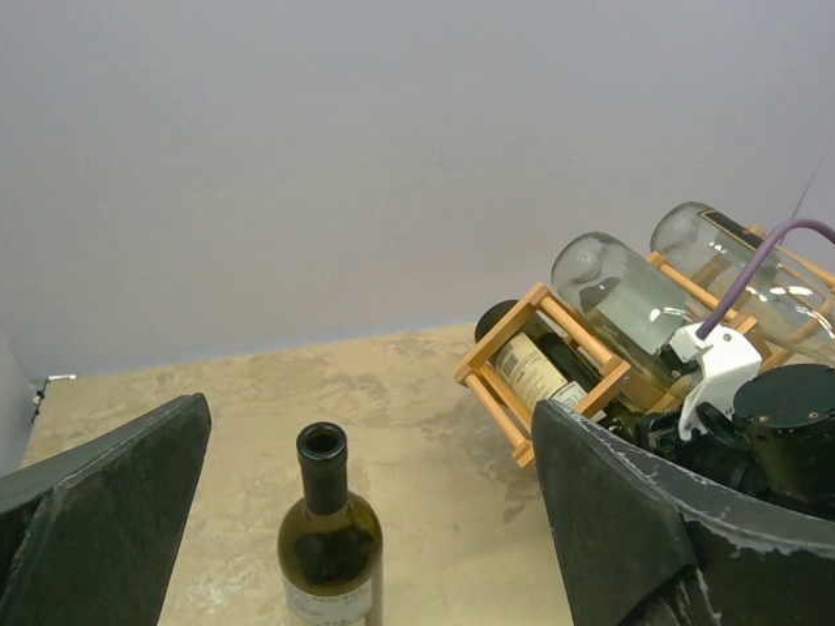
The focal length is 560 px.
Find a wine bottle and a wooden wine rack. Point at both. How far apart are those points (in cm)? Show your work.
Wine bottle: at (330, 531), depth ≈ 36.5 cm
Wooden wine rack: at (622, 381), depth ≈ 46.0 cm
Difference in the image plane ≈ 24.4 cm
Depth difference = 46.0 − 36.5 = 9.5 cm
Distance = √(difference in the image plane² + depth difference²) = √(24.4² + 9.5²) = 26.2 cm
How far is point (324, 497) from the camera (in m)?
0.344
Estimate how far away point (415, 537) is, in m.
0.595
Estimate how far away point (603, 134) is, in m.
0.751
